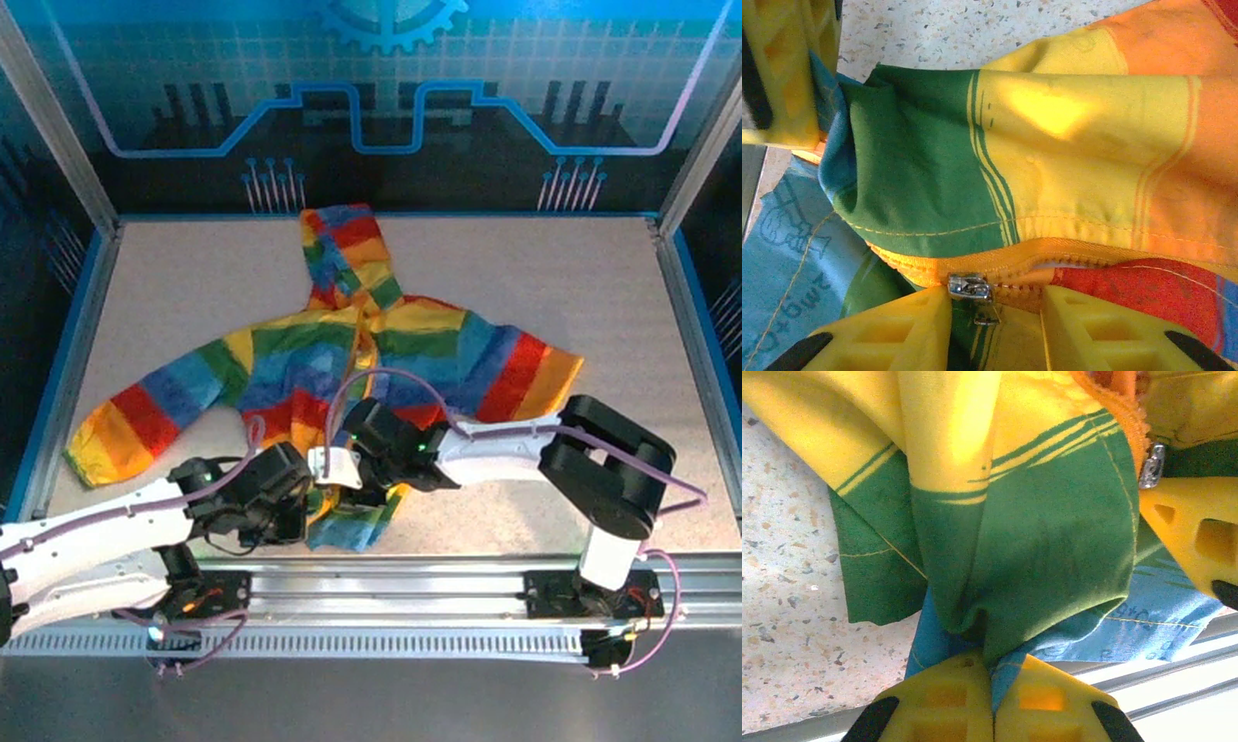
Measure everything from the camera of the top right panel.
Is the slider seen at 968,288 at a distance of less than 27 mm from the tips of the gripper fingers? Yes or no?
Yes.
